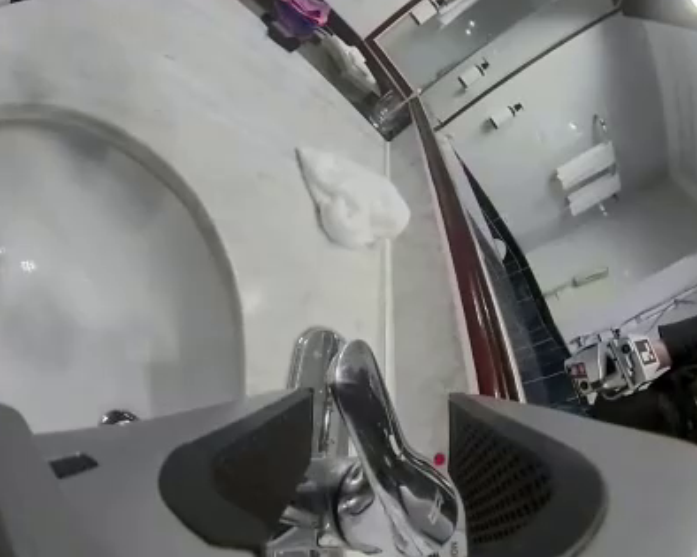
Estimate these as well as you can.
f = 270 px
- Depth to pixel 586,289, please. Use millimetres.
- 1216 millimetres
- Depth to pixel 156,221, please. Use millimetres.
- 187 millimetres
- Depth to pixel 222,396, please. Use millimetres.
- 171 millimetres
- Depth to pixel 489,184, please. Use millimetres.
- 1292 millimetres
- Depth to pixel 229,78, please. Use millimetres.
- 306 millimetres
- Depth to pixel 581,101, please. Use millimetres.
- 831 millimetres
